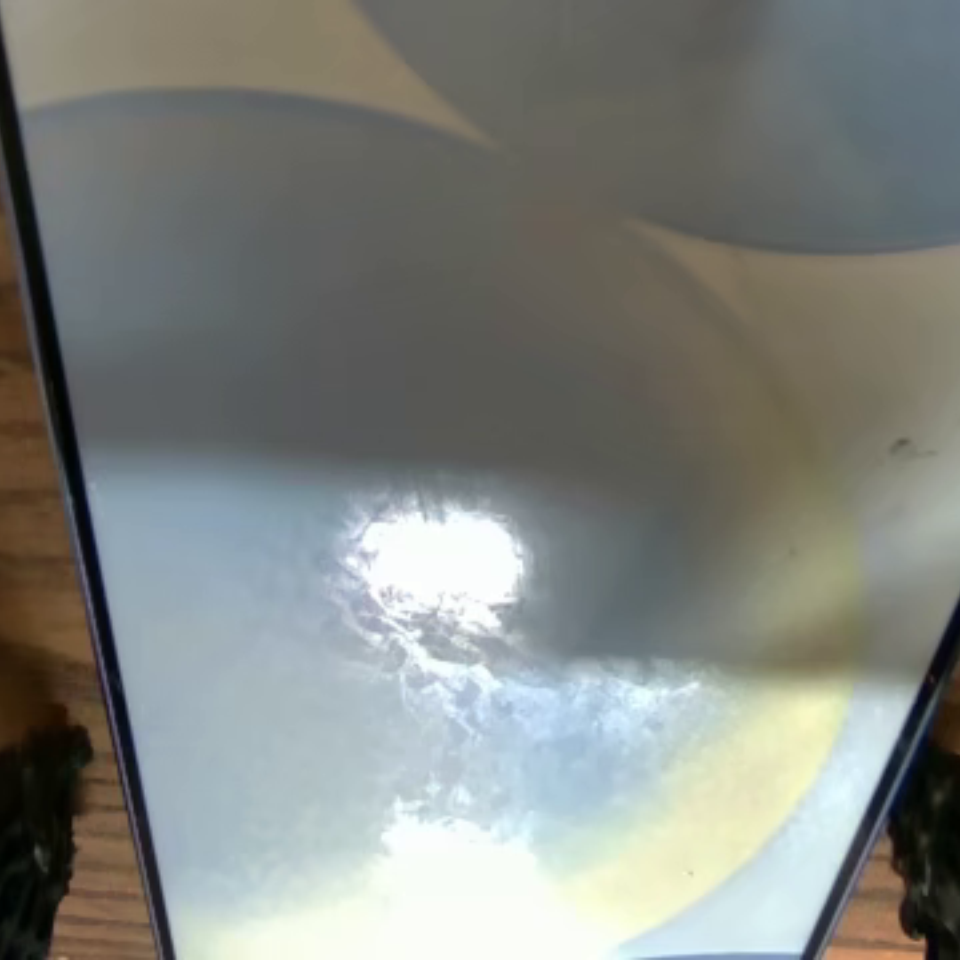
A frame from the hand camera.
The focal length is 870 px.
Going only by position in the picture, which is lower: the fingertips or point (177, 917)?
point (177, 917)
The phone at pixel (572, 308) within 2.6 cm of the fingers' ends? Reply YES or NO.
NO
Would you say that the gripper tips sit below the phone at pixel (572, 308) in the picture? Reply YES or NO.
YES
